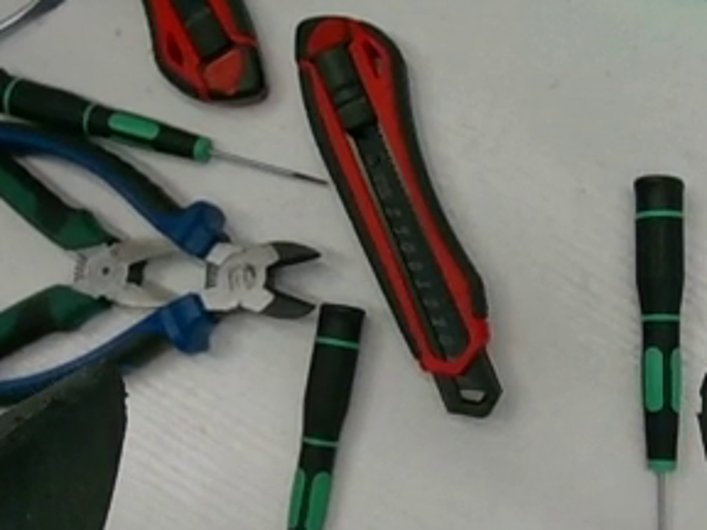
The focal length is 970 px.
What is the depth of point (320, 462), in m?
0.329
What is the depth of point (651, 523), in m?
0.316
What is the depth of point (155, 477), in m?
0.349
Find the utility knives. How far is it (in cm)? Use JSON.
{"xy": [396, 207], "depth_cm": 33.8}
